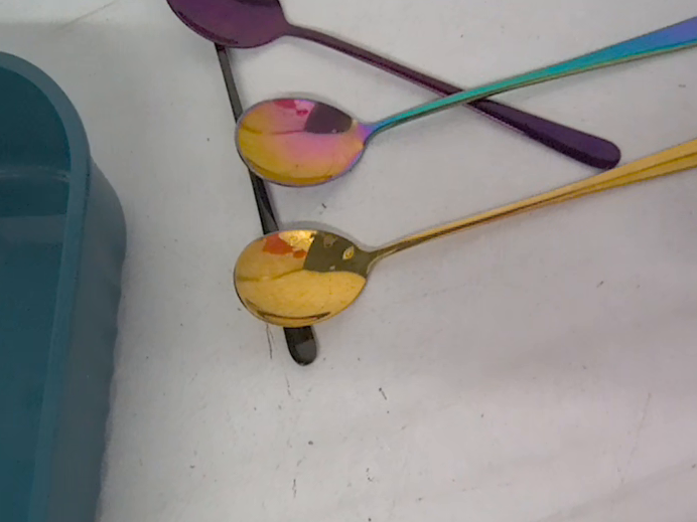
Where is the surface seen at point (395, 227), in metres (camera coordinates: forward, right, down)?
(0.294, 0.019, -0.011)

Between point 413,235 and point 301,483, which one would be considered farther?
point 413,235

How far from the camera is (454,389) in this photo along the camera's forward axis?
269 millimetres

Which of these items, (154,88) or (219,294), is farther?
(154,88)

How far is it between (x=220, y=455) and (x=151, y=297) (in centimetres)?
7.2

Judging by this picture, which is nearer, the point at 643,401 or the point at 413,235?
the point at 643,401

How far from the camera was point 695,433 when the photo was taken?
254 millimetres

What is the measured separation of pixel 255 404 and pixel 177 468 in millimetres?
40

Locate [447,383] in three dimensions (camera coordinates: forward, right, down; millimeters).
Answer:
(270, 39, 47)

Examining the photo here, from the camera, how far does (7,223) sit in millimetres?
308

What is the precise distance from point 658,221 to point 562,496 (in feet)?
0.366

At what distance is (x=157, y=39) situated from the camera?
335 millimetres

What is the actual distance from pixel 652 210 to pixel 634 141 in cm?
2.9

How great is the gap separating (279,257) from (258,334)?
0.036 meters

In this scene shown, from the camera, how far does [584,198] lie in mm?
289

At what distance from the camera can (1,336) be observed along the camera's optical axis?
0.292 metres

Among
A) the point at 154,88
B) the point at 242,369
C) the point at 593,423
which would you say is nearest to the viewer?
the point at 593,423

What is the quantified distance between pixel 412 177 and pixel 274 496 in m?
0.139

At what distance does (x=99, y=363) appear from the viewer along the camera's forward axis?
0.857ft

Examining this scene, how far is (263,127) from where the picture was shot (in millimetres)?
292

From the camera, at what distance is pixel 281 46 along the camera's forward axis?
327mm

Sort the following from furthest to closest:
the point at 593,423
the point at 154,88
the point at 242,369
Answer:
the point at 154,88 → the point at 242,369 → the point at 593,423

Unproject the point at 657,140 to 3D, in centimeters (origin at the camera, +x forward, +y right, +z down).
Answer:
(29.4, 12.7, -4.4)
